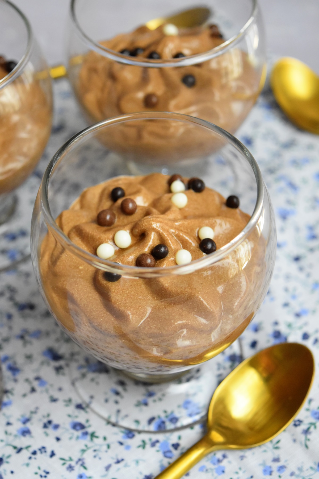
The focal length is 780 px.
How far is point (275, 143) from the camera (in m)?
0.401
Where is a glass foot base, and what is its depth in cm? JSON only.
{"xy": [148, 396], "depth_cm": 30.6}
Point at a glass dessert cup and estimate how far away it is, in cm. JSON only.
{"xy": [153, 289], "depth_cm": 25.3}
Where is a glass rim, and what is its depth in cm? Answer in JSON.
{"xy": [134, 268], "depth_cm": 24.1}
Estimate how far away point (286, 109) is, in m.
0.410
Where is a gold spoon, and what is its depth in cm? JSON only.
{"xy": [175, 19], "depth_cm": 42.3}
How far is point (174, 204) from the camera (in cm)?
29.5
